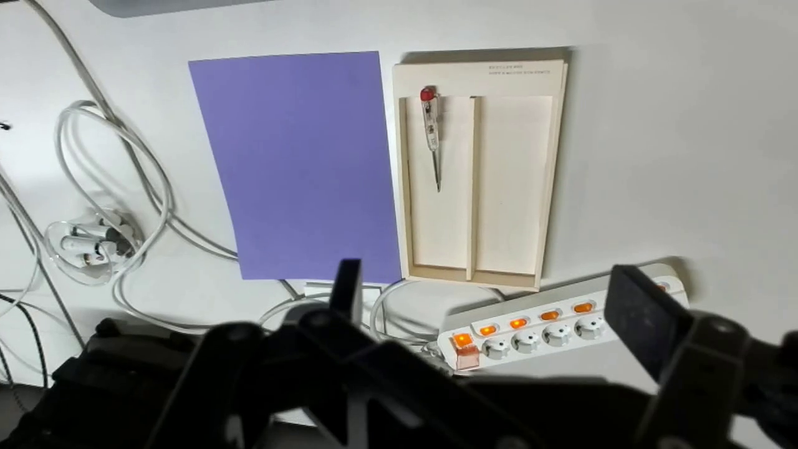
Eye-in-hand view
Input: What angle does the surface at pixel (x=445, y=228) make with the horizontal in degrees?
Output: 2°
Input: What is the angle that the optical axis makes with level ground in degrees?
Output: 59°
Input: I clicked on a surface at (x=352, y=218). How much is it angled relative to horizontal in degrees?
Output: 1°
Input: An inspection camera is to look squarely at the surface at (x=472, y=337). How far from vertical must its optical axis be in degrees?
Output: 6°
